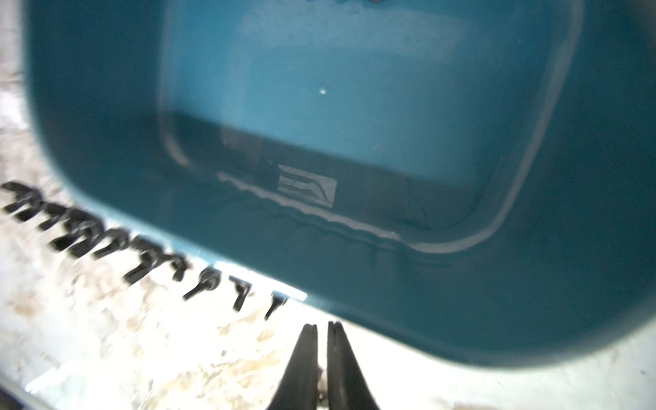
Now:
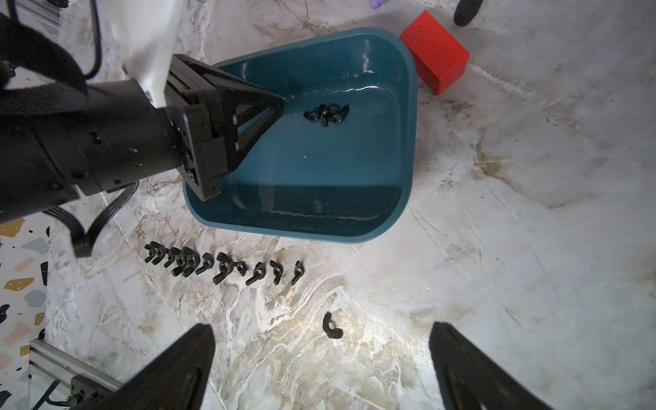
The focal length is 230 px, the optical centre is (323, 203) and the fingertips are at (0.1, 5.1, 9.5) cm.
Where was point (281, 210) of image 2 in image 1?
[259, 188]
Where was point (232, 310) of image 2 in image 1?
[159, 320]
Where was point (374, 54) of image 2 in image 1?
out of view
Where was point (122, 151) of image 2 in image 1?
out of view
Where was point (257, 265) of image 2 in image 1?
[205, 270]
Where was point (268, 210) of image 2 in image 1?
[233, 180]
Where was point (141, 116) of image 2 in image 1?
out of view
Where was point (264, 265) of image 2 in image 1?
[219, 274]
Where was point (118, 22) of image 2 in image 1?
out of view
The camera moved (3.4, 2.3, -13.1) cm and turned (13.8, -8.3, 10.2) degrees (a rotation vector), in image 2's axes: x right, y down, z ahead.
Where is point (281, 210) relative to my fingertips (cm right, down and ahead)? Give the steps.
In image 1: (259, 188)
Lens distortion: small
Without the rotation = (259, 188) rotated by (-13.8, 8.3, -10.2) degrees = (296, 252)
Disparity in y = 252 - 210 = 42 px
Pixels from centre = 252 - 203 = 49 px
Depth = (focal length * move down - pixels from centre * move ahead) / disparity = (230 * 2.3 - 49 * (-13.1)) / 42 = (529 - (-641.9)) / 42 = 1170.9 / 42 = 27.9 cm
Right of the camera = (x - centre x) * depth / focal length = (281 - 323) * 27.9 / 230 = -5.1 cm
Down from the camera = (y - centre y) * depth / focal length = (210 - 203) * 27.9 / 230 = 0.8 cm
Offset = (right, down, depth) - fingertips = (-5.1, 0.8, 27.9) - (0.1, 5.1, 9.5) = (-5.2, -4.3, 18.4) cm
If I closed now, would that point be between the fingertips? no
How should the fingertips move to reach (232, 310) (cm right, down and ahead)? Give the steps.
In image 1: (159, 320)
Lens distortion: small
Without the rotation = (159, 320) rotated by (-13.8, 8.3, -10.2) degrees = (210, 415)
Disparity in y = 415 - 310 = 105 px
Pixels from centre = 415 - 203 = 212 px
Depth = (focal length * move down - pixels from centre * move ahead) / disparity = (230 * 2.3 - 212 * (-13.1)) / 105 = (529 - (-2777.2)) / 105 = 3306.2 / 105 = 31.5 cm
Right of the camera: about -12.4 cm
Down from the camera: about 13.6 cm
Offset = (right, down, depth) - fingertips = (-12.4, 13.6, 31.5) - (0.1, 5.1, 9.5) = (-12.5, 8.5, 22.0) cm
If I closed now, would that point be between the fingertips? no
